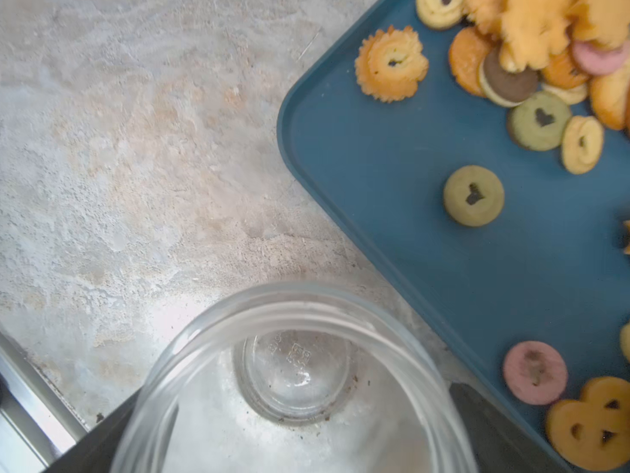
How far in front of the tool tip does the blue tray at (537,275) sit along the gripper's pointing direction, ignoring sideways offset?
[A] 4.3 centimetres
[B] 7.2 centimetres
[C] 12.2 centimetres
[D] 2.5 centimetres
B
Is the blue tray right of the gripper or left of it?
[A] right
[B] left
A
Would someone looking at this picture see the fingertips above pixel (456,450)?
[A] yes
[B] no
A
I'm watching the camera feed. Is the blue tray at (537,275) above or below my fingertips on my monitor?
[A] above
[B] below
A
